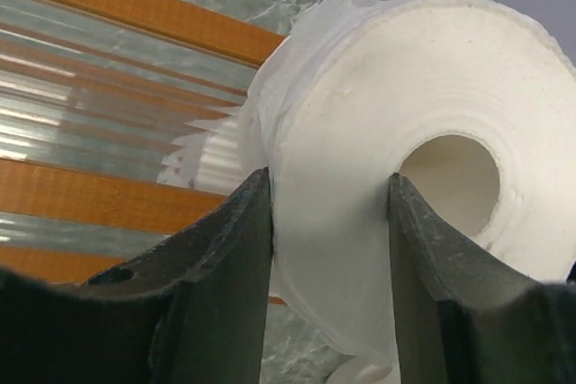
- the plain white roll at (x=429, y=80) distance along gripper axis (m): 0.02
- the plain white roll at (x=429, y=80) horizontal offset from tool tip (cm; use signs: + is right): 3
